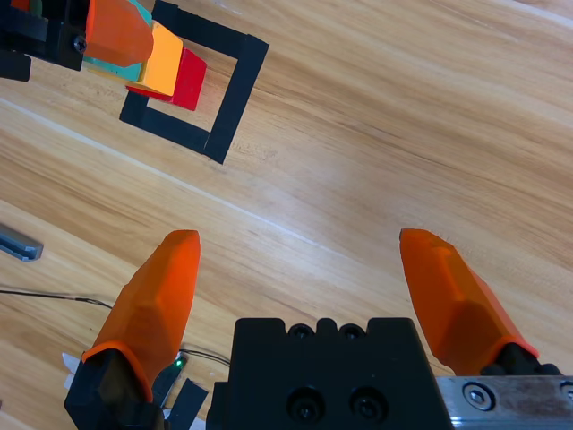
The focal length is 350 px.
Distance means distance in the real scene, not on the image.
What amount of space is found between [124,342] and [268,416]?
4.4 cm

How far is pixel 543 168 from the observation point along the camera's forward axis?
0.843 ft

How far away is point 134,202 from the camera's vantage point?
31.4cm

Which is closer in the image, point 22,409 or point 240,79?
point 240,79

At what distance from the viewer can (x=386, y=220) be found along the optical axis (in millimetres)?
281

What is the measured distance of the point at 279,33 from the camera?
27.2 centimetres

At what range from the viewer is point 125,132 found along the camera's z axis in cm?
30.6

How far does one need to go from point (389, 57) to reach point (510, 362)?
0.238 m

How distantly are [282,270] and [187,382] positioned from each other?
148 millimetres

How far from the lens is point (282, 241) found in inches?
11.73

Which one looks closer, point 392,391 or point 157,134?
point 392,391

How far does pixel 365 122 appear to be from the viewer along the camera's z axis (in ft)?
0.894

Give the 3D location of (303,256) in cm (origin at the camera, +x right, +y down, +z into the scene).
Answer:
(1.4, 2.9, 29.7)

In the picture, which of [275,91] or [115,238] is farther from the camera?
[115,238]

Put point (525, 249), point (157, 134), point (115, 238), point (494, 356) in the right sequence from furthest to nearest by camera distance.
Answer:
point (115, 238), point (157, 134), point (525, 249), point (494, 356)

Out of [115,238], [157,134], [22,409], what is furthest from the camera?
[22,409]

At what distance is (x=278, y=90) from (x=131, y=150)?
0.140 meters

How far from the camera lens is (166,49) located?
226mm

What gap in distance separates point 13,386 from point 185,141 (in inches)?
12.82

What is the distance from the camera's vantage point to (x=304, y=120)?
0.280 meters

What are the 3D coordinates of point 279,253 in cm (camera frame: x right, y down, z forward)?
(-0.6, 2.7, 30.0)

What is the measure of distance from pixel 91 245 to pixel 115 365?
0.939ft

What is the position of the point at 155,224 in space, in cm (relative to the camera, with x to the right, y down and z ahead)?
(-11.7, 0.2, 31.4)
